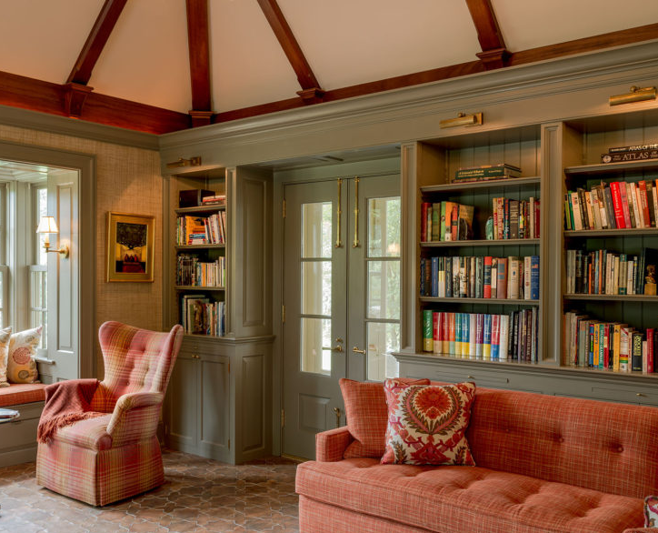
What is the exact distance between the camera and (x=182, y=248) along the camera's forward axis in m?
5.61

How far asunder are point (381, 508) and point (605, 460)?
1.00 m

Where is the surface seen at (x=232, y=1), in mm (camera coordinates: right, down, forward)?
(-676, -1857, 4758)

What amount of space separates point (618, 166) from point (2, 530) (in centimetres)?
382

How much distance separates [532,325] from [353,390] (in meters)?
1.08

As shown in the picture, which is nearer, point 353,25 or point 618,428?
point 618,428

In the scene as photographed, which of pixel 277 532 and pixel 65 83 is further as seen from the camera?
pixel 65 83

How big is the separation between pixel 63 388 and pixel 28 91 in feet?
7.02

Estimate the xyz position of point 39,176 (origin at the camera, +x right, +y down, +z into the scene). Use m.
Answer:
(-2.44, -0.75, 5.75)

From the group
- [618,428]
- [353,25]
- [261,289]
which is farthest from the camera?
[261,289]

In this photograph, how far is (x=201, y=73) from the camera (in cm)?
539

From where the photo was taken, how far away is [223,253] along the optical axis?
18.3 feet

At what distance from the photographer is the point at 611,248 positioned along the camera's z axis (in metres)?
3.69

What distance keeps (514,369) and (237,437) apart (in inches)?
90.2

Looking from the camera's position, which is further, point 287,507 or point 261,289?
point 261,289

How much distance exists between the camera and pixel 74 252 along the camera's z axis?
5.21 metres

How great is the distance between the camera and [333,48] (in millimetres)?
4646

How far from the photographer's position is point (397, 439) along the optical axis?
10.6 feet

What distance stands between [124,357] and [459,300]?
238 cm

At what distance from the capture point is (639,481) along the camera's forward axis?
2.77 meters

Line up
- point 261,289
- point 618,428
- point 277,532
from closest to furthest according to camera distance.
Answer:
1. point 618,428
2. point 277,532
3. point 261,289

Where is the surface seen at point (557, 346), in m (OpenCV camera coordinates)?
(1.23, 0.43, 3.56)

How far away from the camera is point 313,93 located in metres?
4.88
